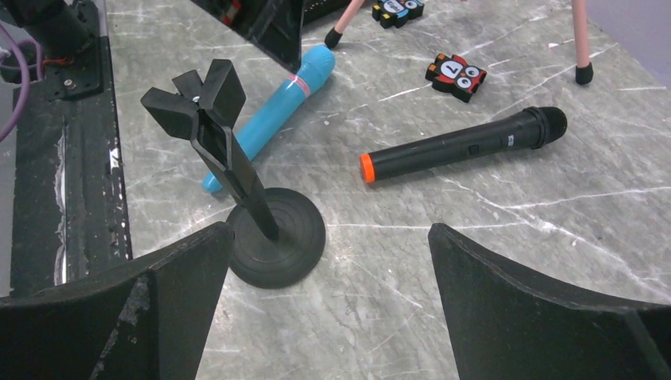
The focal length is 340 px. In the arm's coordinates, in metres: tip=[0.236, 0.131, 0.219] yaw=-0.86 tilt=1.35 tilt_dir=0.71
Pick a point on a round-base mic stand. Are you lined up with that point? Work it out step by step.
Round-base mic stand: at (294, 227)
Where the gripper would land if lowered vertically: (339, 307)
Offset right in the image ≈ -0.049 m
Offset up in the image ≈ 0.081 m
Image right, in the arm's axes = (cos(yaw), sin(yaw)) = (cos(-0.86), sin(-0.86)) = (0.652, -0.758)
Image up, in the arm's axes = (-sin(yaw), cos(yaw)) = (0.758, 0.652)
Move = offset right · image right + offset up · image up = -0.049 · (0.652, -0.758) + 0.081 · (0.758, 0.652) = (0.029, 0.090) m
Goal = tip + move = (0.236, 0.131) + (0.029, 0.090) = (0.265, 0.221) m
Length of the move = √(0.029² + 0.090²) = 0.095 m
Lined up (within 0.02 m)? 0.095 ≥ 0.02, so no
